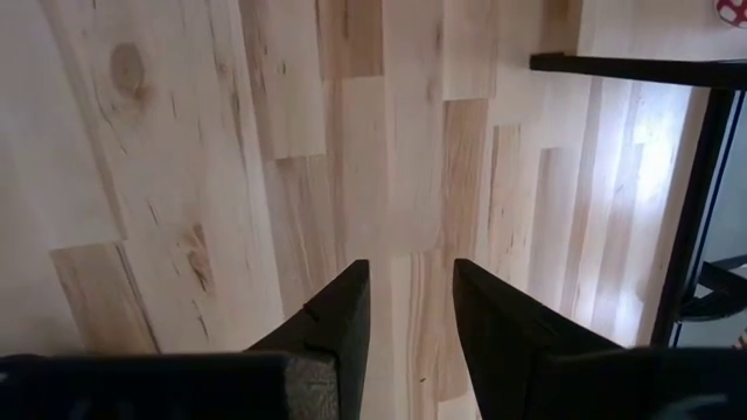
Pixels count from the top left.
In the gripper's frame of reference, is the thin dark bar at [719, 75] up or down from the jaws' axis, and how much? Go 5.4 cm up.
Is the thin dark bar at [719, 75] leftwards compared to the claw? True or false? False.
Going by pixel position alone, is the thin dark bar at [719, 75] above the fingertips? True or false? True.
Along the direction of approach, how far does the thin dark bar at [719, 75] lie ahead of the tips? Around 8.3 cm forward.
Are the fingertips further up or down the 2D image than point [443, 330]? The fingertips are further up in the 2D image.
